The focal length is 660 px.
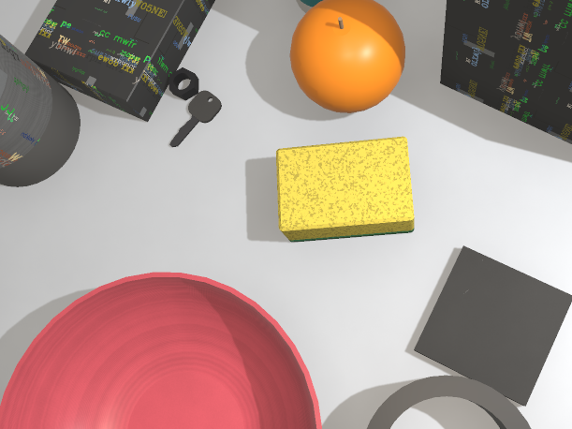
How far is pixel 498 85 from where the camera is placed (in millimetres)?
414

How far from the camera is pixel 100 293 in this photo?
0.41 metres

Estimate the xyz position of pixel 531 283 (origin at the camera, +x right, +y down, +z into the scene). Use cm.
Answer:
(15.4, 4.3, 40.6)

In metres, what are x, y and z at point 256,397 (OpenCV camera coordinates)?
(-0.019, 0.118, 0.425)

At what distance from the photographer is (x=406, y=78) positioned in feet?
1.53

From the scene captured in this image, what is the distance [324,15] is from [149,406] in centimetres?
27.7

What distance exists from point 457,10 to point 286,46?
15.9cm

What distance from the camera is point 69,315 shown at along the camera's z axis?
0.41m

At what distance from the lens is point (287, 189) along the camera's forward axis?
1.384 ft

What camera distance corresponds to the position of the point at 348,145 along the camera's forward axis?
421 millimetres

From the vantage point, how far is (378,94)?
42.3 cm

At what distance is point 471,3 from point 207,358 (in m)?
0.27

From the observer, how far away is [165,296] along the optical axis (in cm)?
42.4

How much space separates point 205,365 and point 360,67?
21.6 centimetres

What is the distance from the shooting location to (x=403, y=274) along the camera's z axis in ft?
1.42

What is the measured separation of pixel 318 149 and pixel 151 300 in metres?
0.14

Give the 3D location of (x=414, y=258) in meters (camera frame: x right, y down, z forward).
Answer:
(0.085, 0.029, 0.433)
